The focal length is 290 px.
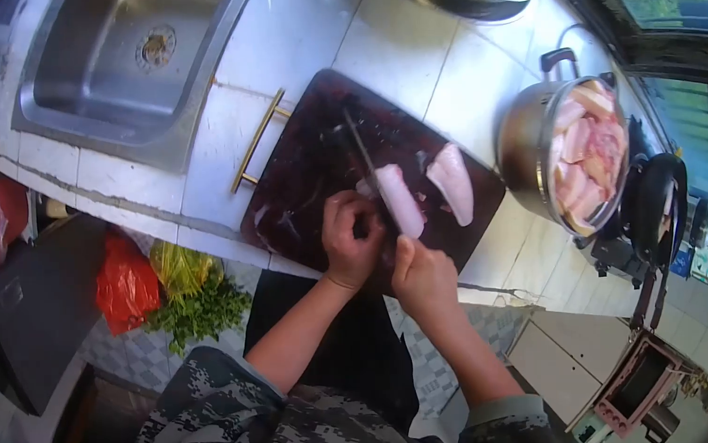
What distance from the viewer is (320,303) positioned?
0.363 meters

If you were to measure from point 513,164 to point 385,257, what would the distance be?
0.242 meters

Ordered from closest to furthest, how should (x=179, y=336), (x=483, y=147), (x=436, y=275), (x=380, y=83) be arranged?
1. (x=436, y=275)
2. (x=380, y=83)
3. (x=483, y=147)
4. (x=179, y=336)

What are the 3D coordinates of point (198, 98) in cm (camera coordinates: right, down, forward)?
(-21.2, -16.5, 32.5)

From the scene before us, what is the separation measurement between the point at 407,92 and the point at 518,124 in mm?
171

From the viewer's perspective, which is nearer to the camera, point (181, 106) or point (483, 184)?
point (181, 106)

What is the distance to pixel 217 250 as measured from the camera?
404mm

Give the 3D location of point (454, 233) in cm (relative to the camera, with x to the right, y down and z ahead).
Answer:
(15.7, 1.8, 43.7)

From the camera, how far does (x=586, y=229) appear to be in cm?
34.3

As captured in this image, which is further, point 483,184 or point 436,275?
point 483,184

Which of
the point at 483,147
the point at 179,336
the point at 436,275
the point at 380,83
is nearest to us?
the point at 436,275

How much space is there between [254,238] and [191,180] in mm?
126

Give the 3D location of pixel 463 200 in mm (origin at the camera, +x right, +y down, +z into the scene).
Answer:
(155, -31, 393)

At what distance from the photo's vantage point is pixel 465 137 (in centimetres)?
42.6

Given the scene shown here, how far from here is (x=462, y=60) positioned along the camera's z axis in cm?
38.4

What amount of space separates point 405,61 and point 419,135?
115 millimetres

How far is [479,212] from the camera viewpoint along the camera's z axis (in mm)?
444

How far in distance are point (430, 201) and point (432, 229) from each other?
4.3cm

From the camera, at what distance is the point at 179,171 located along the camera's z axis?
353 mm

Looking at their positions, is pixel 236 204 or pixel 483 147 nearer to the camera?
pixel 236 204

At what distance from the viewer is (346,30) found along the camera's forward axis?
1.121ft

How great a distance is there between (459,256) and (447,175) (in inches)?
5.87

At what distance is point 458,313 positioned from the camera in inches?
12.45
